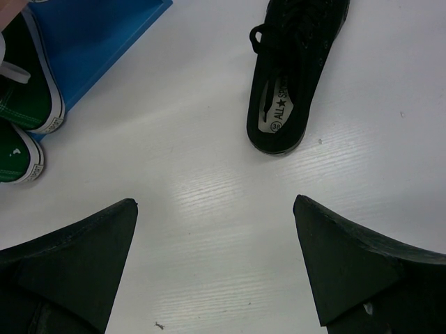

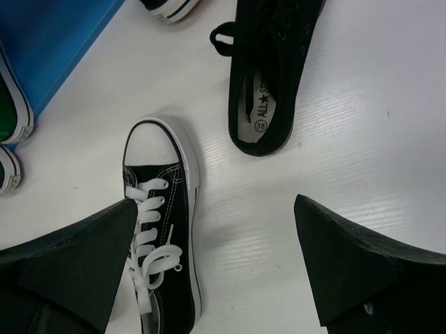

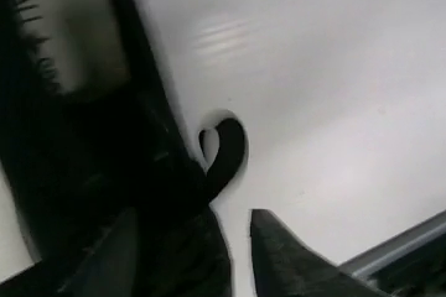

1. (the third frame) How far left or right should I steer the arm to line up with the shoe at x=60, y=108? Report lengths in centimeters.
left: 4.6 cm
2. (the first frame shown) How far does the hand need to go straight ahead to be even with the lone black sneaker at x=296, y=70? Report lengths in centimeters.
approx. 16.7 cm
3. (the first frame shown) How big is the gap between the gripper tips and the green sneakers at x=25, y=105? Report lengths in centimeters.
approx. 31.8 cm
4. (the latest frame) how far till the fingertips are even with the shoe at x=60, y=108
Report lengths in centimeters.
approx. 3.9 cm
